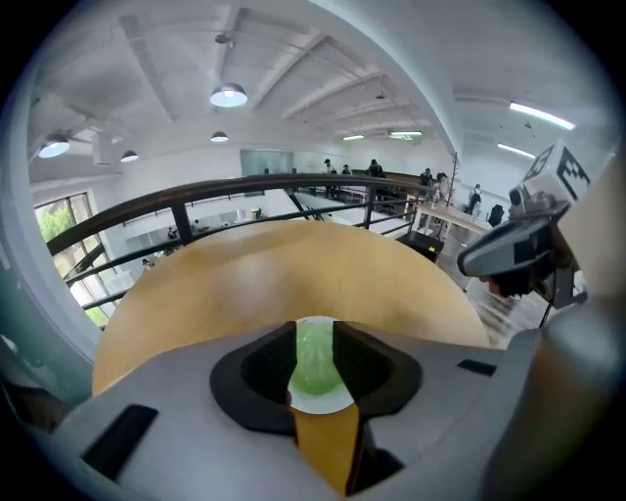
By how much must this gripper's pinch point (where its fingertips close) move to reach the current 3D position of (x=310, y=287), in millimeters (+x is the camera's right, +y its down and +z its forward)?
(-12, 37, 231)

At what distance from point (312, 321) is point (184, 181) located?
6471 mm

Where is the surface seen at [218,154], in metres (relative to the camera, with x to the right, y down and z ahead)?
(-3.475, -3.516, 4.381)

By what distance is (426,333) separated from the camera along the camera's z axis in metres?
0.219

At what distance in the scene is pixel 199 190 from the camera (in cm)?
53.1

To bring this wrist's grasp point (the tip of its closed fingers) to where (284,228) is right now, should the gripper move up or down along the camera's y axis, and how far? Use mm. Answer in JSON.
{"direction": "up", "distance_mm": 147}

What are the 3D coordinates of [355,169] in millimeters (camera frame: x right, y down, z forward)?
(1930, -3544, 6018)

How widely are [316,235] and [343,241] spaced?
116mm

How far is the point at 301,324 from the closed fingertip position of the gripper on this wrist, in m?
0.158

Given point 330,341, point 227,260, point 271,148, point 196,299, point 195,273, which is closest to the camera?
point 330,341

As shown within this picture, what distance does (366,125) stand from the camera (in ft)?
15.022

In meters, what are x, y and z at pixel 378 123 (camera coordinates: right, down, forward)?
(2.449, -4.676, 4.266)

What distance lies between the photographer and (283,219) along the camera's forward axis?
82.1 cm

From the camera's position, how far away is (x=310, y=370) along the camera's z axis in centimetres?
17.8

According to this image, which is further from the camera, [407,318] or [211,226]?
[211,226]

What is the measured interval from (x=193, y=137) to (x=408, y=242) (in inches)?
262.36

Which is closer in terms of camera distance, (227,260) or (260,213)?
(227,260)

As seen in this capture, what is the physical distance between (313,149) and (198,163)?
4.699 meters

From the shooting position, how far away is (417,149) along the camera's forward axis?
4385mm

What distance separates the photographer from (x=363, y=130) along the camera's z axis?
4865mm

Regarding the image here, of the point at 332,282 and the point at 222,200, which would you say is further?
the point at 222,200

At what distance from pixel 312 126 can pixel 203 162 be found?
4.682 metres

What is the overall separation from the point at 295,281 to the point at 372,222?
1194 mm

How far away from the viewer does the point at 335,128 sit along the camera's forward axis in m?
5.261

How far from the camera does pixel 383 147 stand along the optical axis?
510.6 centimetres

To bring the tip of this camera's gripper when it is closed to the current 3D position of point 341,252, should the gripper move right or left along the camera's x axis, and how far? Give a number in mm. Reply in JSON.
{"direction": "right", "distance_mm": 90}

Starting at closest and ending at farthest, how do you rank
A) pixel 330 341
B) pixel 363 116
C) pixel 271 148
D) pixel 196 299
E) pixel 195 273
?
pixel 330 341 < pixel 196 299 < pixel 195 273 < pixel 363 116 < pixel 271 148
